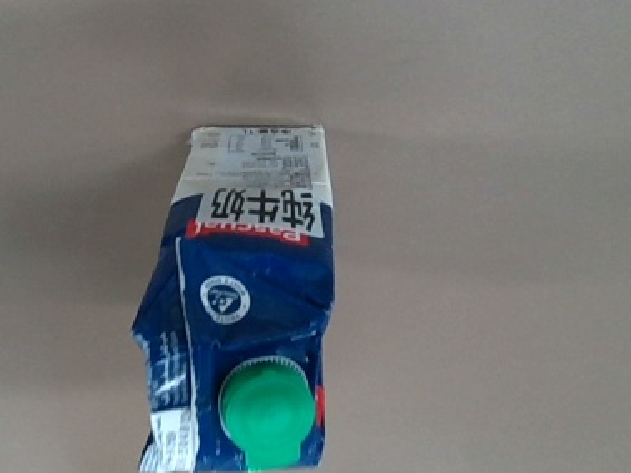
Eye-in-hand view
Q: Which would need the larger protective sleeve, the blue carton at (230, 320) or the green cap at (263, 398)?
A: the blue carton
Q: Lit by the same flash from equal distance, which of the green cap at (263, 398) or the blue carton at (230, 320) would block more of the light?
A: the blue carton
